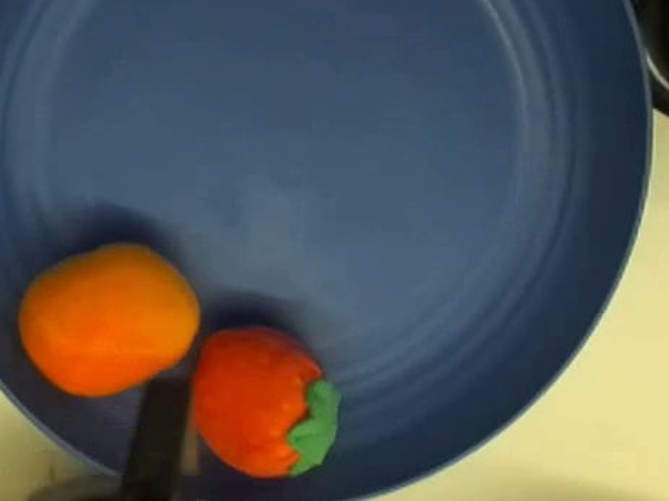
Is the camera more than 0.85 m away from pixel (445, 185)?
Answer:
no
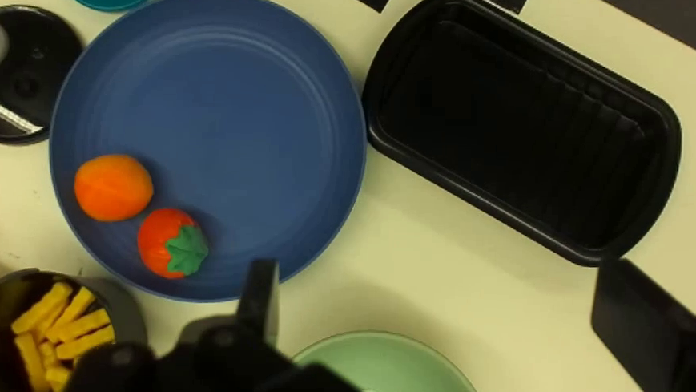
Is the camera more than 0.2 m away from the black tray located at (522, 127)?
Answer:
yes
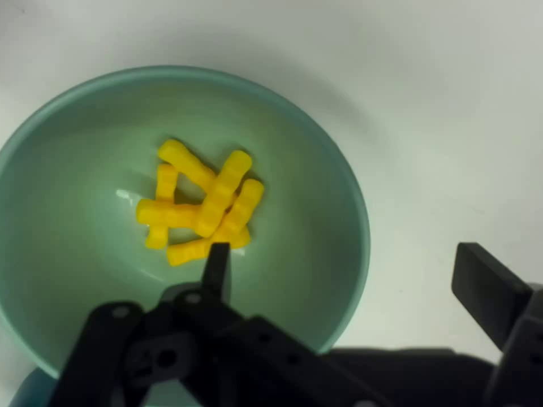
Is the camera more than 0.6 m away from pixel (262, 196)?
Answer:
no
